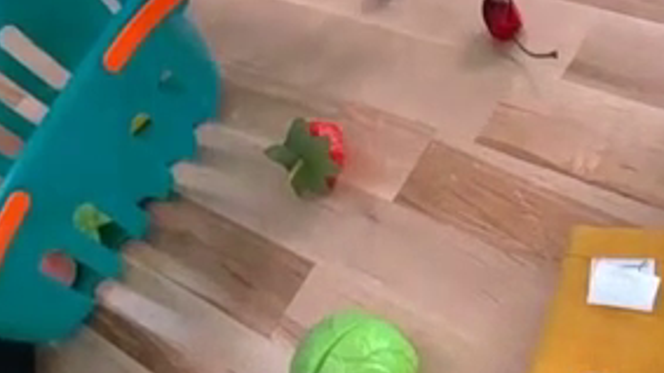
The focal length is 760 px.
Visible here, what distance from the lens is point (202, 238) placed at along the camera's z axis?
1.363ft

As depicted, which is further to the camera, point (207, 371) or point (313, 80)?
point (313, 80)

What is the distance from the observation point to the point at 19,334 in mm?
389

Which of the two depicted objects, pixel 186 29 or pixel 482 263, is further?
pixel 186 29

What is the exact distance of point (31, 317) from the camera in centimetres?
38.3

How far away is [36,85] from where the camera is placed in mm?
494

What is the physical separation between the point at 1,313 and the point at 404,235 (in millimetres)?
195

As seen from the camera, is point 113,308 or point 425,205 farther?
point 113,308

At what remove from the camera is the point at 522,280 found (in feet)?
1.068

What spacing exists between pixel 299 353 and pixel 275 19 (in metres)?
0.236

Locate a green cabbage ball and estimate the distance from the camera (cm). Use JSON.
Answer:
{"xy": [355, 371], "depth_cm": 29.4}

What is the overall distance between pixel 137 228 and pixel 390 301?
153mm

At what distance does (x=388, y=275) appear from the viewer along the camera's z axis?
355 mm

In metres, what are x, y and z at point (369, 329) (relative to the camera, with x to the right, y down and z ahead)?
(0.016, 0.058, 0.304)

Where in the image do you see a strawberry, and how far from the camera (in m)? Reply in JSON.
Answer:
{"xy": [313, 151], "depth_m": 0.372}

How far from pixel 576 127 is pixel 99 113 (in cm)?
22.2

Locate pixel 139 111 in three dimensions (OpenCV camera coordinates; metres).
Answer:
(-0.094, -0.036, 0.395)

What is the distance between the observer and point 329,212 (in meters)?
0.389

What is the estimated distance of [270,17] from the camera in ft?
1.581
